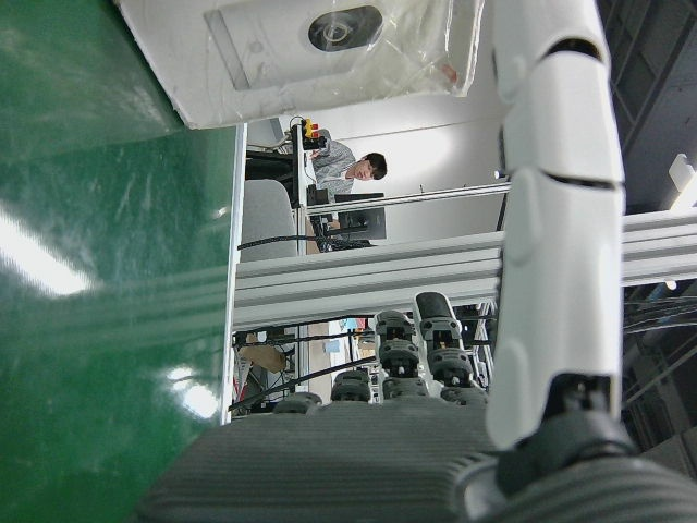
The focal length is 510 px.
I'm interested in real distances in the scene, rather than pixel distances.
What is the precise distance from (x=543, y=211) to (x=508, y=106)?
0.022 m

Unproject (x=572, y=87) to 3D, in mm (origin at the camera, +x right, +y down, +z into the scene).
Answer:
(35, -28, 79)

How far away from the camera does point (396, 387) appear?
0.675ft

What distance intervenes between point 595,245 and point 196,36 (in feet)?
0.699

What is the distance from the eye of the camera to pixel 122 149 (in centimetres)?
20.3

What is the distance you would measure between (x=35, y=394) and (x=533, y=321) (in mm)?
125

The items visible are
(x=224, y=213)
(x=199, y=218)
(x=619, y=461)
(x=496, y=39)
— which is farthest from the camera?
(x=224, y=213)

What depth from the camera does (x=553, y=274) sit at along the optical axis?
0.070 m

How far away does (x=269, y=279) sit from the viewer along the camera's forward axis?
0.481 metres

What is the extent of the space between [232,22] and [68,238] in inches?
4.88

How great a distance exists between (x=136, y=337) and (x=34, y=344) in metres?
0.065

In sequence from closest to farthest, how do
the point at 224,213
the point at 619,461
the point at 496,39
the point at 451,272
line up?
the point at 619,461, the point at 496,39, the point at 224,213, the point at 451,272

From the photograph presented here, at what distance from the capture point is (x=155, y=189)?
9.09 inches

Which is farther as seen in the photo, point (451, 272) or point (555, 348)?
point (451, 272)

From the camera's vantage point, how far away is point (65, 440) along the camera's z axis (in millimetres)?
142

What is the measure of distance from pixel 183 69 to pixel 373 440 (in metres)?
0.213

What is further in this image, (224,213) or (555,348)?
(224,213)

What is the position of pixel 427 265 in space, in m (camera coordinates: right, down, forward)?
(0.071, 0.000, 0.465)

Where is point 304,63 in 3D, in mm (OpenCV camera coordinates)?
(-22, -95, 238)

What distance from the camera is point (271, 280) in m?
0.480

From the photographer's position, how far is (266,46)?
9.10 inches

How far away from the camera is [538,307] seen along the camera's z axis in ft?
0.232

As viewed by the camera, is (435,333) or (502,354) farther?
(435,333)
